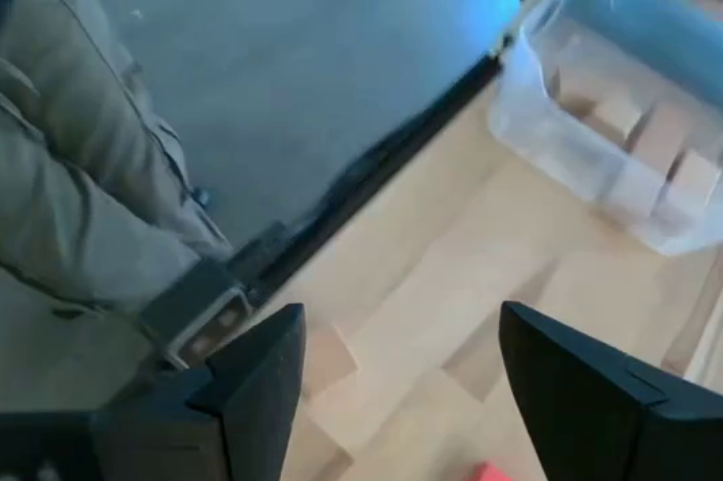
how do i move the hand so it points straight at the tan block at (615, 117), left/right and up/down
A) left by 17.1 cm and up by 3.0 cm
B) right by 17.1 cm and up by 3.0 cm
C) left by 17.1 cm and down by 3.0 cm
D) right by 17.1 cm and down by 3.0 cm
B) right by 17.1 cm and up by 3.0 cm
how far ahead of the gripper tips is the tan block at (615, 117) along its axis
A) 23.5 cm
B) 41.8 cm
C) 7.5 cm
D) 13.3 cm
A) 23.5 cm
